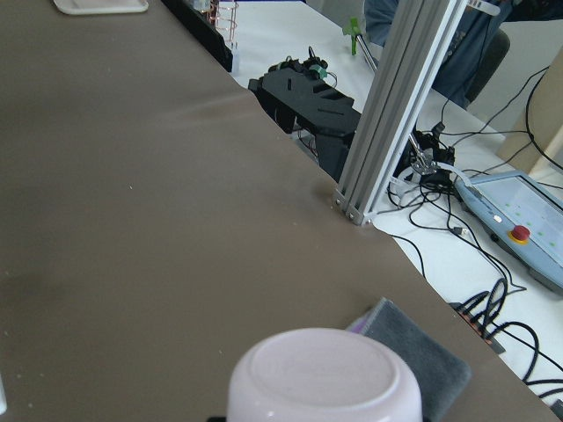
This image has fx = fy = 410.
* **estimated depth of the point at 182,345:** 43 cm
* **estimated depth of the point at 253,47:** 126 cm
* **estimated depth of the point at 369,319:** 48 cm
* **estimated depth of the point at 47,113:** 68 cm
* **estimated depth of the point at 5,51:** 80 cm
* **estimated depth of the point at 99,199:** 56 cm
